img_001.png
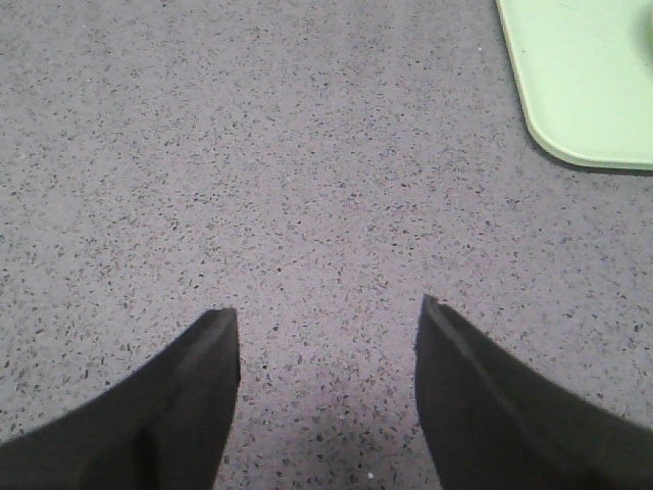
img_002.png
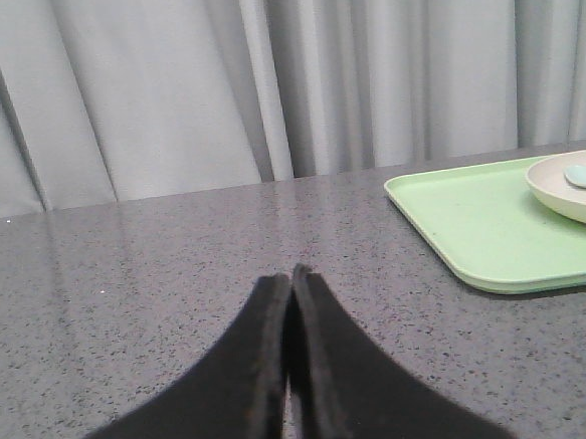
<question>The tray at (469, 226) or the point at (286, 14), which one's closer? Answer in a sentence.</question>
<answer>It's the tray at (469, 226).</answer>
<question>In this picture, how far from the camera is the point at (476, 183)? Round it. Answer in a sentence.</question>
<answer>It's roughly 54 centimeters from the lens.</answer>
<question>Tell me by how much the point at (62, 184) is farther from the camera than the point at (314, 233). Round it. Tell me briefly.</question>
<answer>Roughly 18 centimeters farther from the camera.</answer>
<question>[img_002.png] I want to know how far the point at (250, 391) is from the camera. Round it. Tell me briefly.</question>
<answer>Looks like 7 centimeters.</answer>
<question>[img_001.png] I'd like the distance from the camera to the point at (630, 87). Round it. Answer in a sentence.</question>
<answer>I'd estimate 36 centimeters.</answer>
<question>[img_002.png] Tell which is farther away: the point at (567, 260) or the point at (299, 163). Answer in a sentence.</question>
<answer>The point at (299, 163) is the farther one.</answer>
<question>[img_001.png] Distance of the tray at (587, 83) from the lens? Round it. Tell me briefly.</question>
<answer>Looks like 36 centimeters.</answer>
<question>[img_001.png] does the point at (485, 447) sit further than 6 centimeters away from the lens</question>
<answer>yep</answer>
